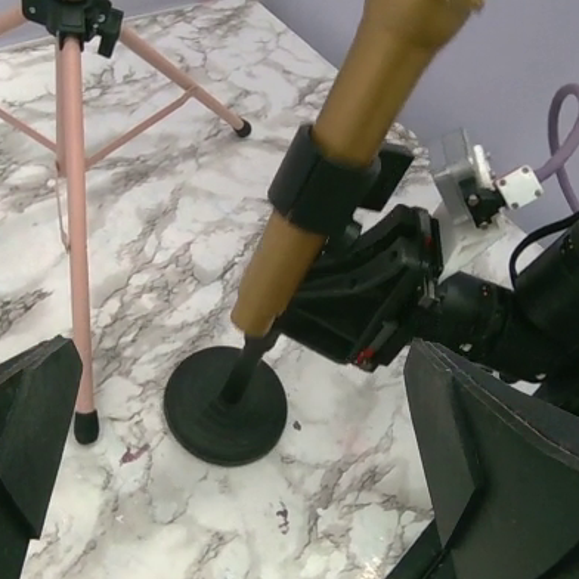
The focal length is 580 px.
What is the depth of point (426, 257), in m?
0.34
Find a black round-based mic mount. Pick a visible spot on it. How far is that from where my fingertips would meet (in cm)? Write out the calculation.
Where the fingertips would meet: at (241, 355), depth ≈ 14.9 cm
Black round-based mic mount: at (225, 399), depth ≈ 49.2 cm
Forward = object depth - fingertip depth = 49.2 - 14.9 = 34.3 cm
Right of the fingertips ≈ -2.9 cm
Down from the fingertips ≈ 8.1 cm
Distance = √(forward² + right² + down²) = √(34.3² + (-2.9)² + 8.1²) = 35.4 cm
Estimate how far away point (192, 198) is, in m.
0.65
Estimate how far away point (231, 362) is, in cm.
52.7
